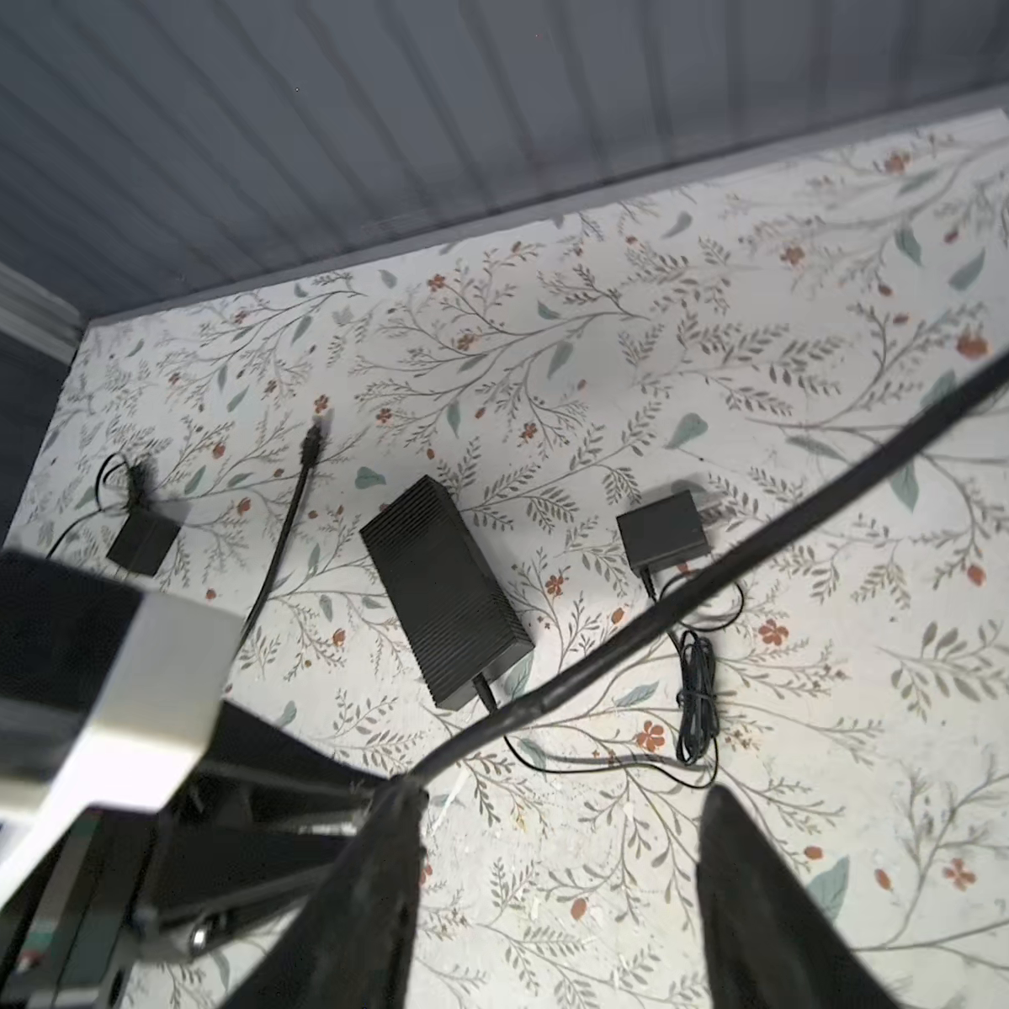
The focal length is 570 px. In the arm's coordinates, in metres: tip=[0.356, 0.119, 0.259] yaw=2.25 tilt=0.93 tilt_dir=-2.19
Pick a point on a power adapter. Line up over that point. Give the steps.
Power adapter: at (448, 592)
Where the gripper would land: (711, 774)
Offset right in the image ≈ -0.157 m
Offset up in the image ≈ 0.105 m
Image right, in the arm's axes = (cos(yaw), sin(yaw)) = (cos(2.25), sin(2.25)) = (-0.628, 0.778)
Image up, in the arm's axes = (-sin(yaw), cos(yaw)) = (-0.778, -0.628)
Move = offset right × image right + offset up × image up = -0.157 × (-0.628, 0.778) + 0.105 × (-0.778, -0.628) = (0.017, -0.188) m
Goal = tip + move = (0.356, 0.119) + (0.017, -0.188) = (0.373, -0.069) m
Distance to move = √(0.017² + (-0.188)²) = 0.189 m
Already lined up (within 0.02 m)? 0.189 ≥ 0.02, so no
